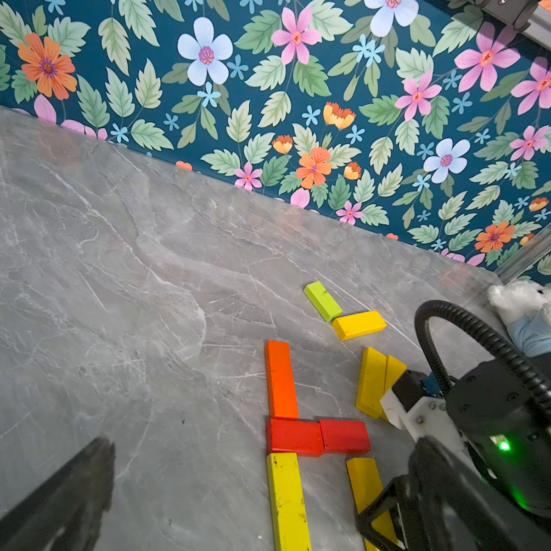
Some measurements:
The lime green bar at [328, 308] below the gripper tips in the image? No
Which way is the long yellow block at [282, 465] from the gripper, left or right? Right
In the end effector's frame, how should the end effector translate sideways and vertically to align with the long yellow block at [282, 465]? Right: 1.3 cm / down: 20.0 cm
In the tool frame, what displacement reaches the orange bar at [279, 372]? Right: 1.2 cm / down: 16.9 cm / forward: 21.5 cm
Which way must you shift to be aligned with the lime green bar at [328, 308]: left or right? Right
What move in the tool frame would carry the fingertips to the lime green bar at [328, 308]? Right: 8.9 cm / down: 16.3 cm / forward: 33.4 cm
